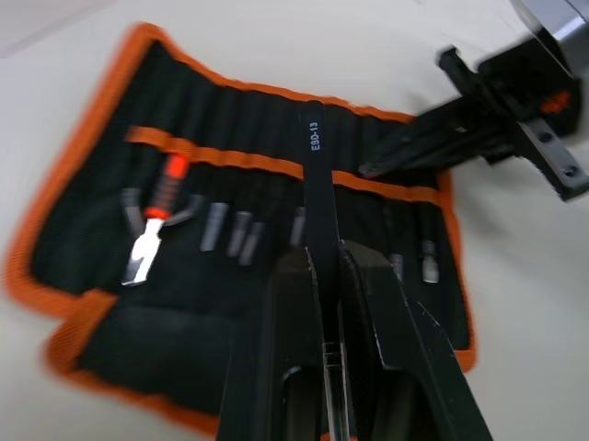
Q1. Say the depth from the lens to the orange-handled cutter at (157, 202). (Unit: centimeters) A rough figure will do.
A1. About 18 cm.

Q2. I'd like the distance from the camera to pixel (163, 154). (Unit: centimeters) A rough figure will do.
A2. About 19 cm.

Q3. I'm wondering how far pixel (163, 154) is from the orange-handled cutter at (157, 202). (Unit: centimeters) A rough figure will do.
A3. About 3 cm.

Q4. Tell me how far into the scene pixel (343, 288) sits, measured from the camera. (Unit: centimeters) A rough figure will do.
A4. About 8 cm.

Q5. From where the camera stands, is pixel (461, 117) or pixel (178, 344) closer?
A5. Pixel (178, 344).

